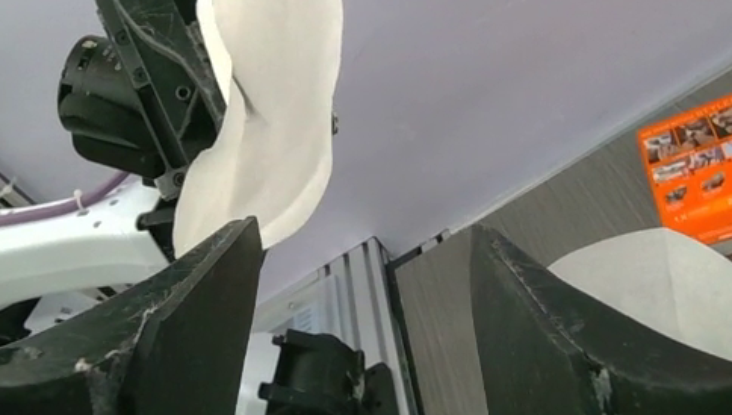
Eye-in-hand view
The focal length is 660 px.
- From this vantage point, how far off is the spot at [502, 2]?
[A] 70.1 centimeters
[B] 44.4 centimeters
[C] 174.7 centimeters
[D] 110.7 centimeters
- [A]
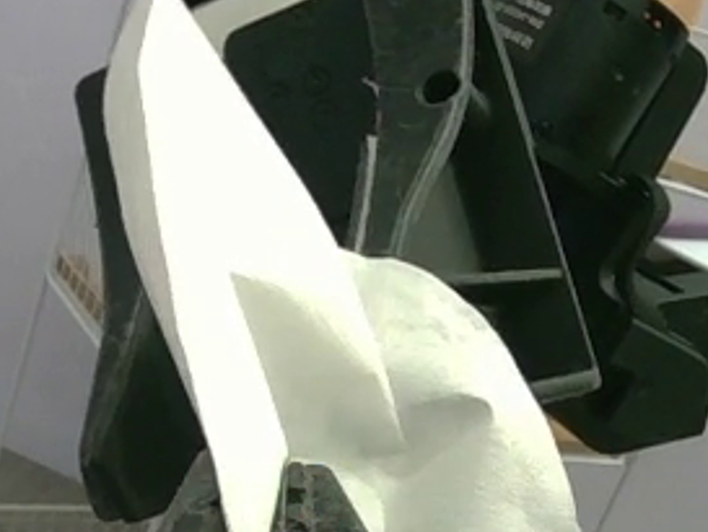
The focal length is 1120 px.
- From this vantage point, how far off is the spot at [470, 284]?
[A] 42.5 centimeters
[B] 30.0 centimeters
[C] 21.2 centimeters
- [C]
